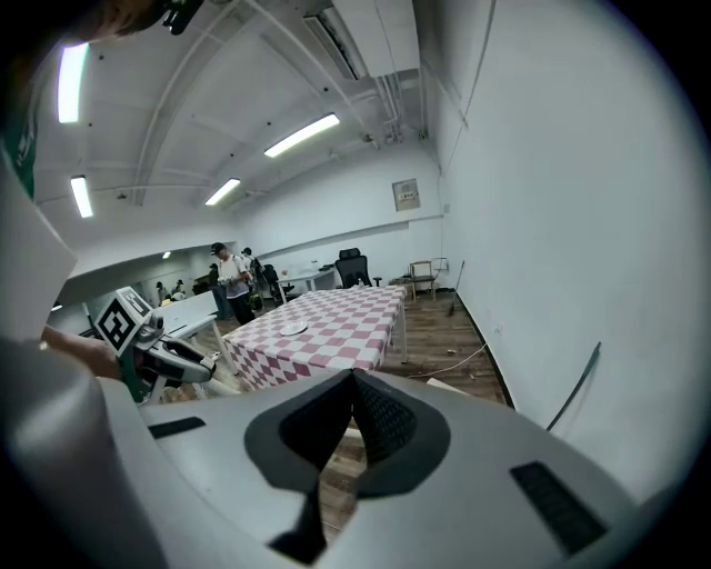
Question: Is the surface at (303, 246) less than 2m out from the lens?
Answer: No

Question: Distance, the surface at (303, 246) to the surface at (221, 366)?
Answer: 3.00m

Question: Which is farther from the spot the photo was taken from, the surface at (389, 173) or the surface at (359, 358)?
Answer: The surface at (389, 173)

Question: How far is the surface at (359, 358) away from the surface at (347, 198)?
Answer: 3.35m

